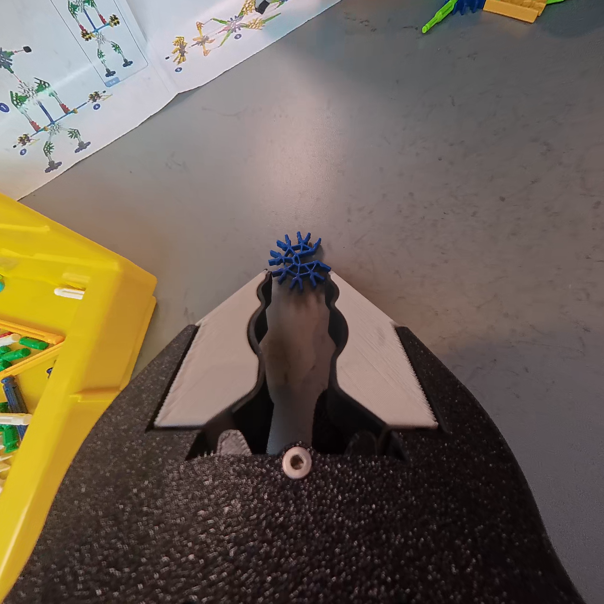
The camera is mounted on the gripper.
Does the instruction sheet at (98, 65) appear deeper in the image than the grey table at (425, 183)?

Yes

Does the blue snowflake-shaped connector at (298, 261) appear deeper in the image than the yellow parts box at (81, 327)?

Yes

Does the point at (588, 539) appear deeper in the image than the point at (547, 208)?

No

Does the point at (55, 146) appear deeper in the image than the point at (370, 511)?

Yes

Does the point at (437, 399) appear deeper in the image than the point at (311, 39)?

No

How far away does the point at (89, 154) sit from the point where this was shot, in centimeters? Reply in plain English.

That's 22.3 cm.

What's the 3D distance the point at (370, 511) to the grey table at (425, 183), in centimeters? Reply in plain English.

Roughly 17.6 cm.

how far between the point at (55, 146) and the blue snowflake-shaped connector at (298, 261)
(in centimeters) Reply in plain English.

It comes to 26.2 cm.

